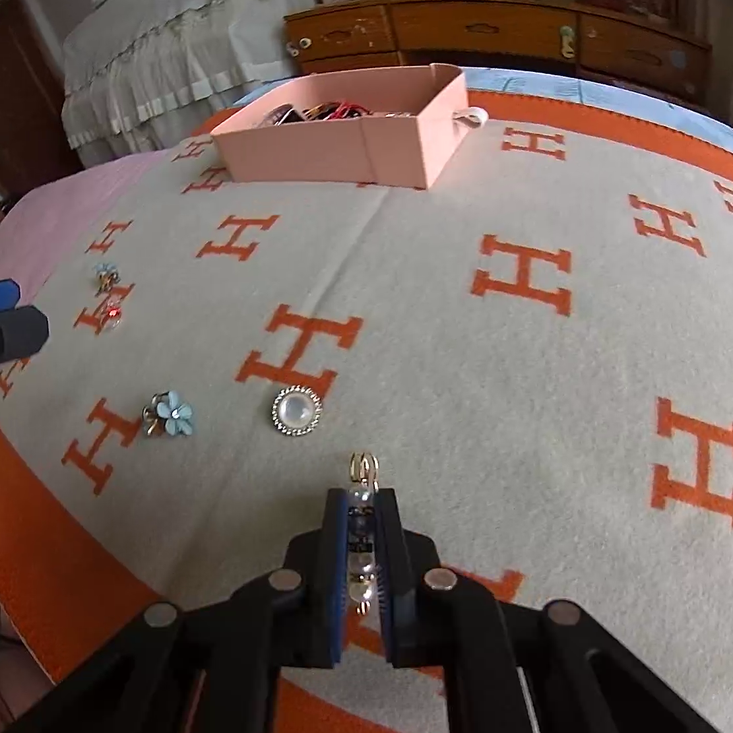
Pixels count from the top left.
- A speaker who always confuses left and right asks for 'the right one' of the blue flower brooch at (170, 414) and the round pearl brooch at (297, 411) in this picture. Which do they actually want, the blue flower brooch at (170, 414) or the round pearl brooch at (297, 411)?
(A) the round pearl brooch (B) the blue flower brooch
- B
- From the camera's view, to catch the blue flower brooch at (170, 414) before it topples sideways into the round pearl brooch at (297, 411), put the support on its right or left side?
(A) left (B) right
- B
